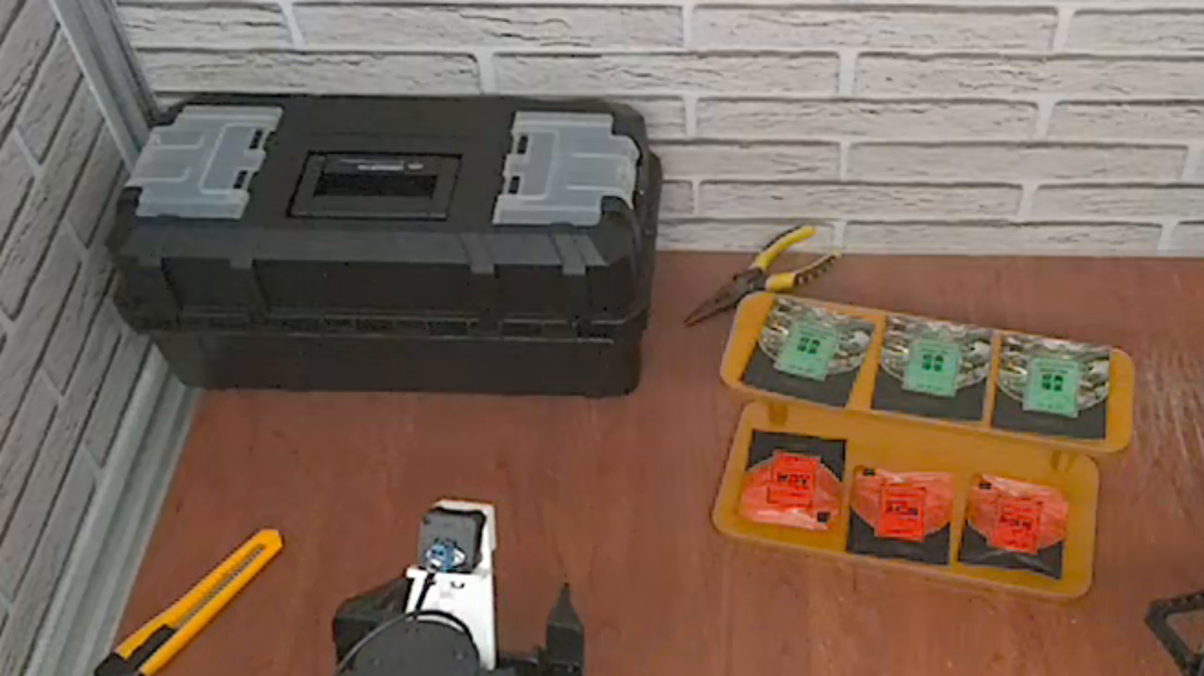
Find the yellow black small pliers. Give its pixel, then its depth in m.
(774, 268), 1.219 m
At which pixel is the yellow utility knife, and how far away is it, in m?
(226, 587), 0.997 m
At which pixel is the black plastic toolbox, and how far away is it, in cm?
(427, 244), 100.9 cm
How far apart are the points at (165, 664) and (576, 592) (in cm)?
29.9
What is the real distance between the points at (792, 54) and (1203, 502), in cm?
49.7
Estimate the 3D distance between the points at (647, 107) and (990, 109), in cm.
29.6
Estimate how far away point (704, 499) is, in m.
1.060
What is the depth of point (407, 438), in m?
1.106
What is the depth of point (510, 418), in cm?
111.1
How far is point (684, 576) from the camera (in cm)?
102.1
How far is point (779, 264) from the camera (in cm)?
122.4
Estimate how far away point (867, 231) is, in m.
1.250
